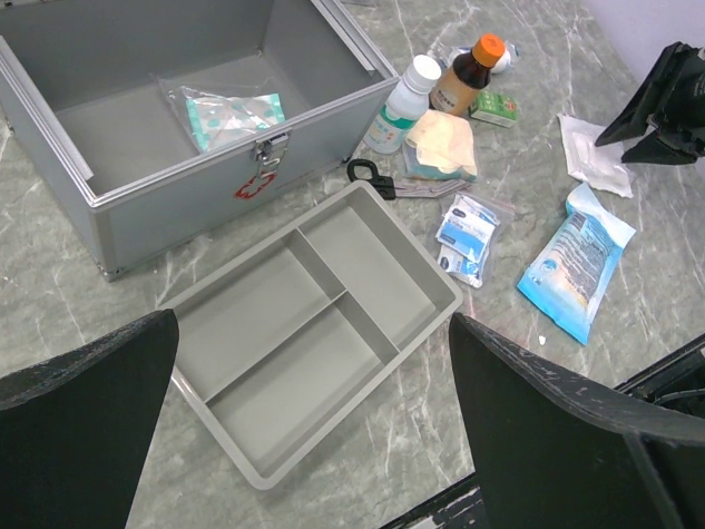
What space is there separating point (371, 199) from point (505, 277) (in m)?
0.169

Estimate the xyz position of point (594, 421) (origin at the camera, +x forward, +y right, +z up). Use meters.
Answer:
(0.071, 0.035, -0.023)

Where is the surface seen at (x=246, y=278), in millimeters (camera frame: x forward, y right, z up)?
(397, -88, -12)

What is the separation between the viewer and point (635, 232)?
0.574 m

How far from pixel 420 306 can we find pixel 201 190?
22.5 centimetres

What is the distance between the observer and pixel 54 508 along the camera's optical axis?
0.269ft

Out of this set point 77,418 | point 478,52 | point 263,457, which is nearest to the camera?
point 77,418

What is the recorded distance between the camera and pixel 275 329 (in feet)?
1.276

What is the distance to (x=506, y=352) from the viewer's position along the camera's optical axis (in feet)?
0.354

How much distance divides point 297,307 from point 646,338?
1.311ft

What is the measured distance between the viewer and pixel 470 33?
2.122 ft

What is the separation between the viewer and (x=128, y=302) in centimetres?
35.5

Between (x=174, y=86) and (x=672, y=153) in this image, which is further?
(x=672, y=153)

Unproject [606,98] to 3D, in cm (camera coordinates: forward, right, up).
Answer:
(70.5, 36.5, 23.9)

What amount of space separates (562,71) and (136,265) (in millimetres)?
631

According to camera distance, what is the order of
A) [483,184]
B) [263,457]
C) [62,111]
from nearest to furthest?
1. [263,457]
2. [62,111]
3. [483,184]

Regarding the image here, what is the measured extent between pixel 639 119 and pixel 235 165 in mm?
459

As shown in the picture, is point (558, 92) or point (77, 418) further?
point (558, 92)

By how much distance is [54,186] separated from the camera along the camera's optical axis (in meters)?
0.348

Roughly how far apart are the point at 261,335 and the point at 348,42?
0.814 feet

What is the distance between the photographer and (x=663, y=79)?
1.731 feet

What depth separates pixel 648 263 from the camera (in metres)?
0.594

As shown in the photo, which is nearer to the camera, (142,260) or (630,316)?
(142,260)
